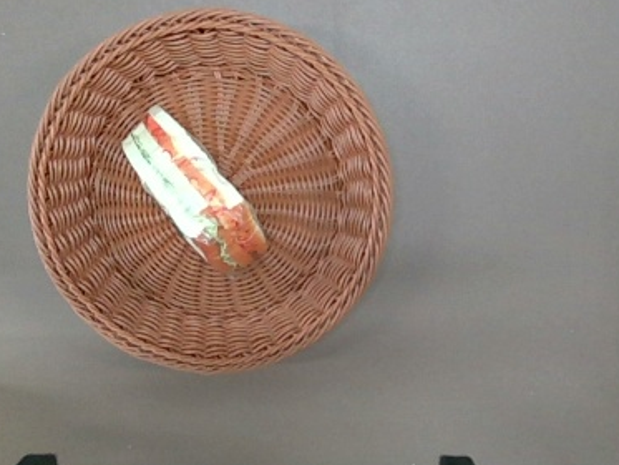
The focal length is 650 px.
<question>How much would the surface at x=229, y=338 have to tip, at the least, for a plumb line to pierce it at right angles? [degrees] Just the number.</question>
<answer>55</answer>
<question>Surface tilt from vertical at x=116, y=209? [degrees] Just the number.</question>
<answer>86</answer>
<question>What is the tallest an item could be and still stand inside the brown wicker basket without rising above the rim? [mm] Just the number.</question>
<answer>45</answer>
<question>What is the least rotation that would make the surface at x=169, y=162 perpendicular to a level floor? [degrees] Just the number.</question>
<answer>44</answer>
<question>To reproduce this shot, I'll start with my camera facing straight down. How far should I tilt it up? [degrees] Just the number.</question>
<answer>9</answer>
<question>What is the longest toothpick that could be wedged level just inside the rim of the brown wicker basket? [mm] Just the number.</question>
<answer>273</answer>
